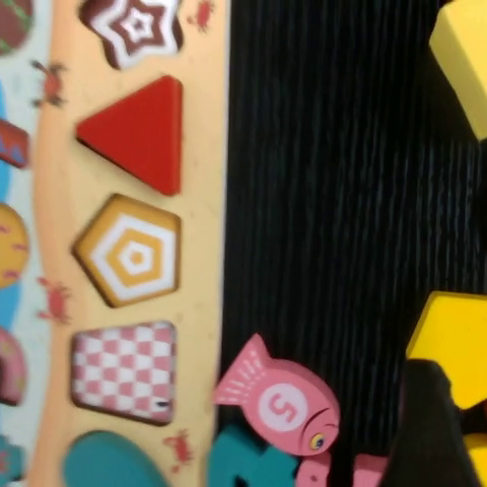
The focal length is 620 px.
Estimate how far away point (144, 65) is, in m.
0.189
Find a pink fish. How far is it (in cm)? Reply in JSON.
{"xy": [279, 401], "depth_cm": 18.5}
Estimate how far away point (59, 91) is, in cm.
19.1
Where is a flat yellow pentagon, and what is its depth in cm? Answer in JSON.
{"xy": [469, 346], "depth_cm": 17.2}
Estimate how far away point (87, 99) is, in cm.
19.0
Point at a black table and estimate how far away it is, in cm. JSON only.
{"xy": [335, 203], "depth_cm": 18.8}
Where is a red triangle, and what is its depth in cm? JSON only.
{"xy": [137, 133], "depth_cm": 18.5}
